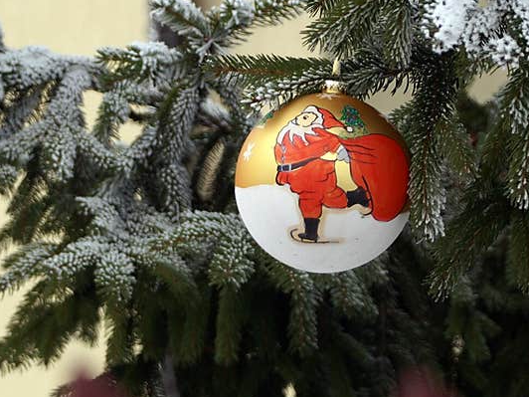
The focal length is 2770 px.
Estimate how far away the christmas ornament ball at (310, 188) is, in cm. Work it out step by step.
Endpoints: (327, 80), (326, 273)
Physical span: about 9.8 cm
Span in the image = sqrt((327 - 326)^2 + (273 - 80)^2) = 193 px
Depth = focal length * physical span / span in the image = 2770 * 9.8 / 193 = 140.7 cm
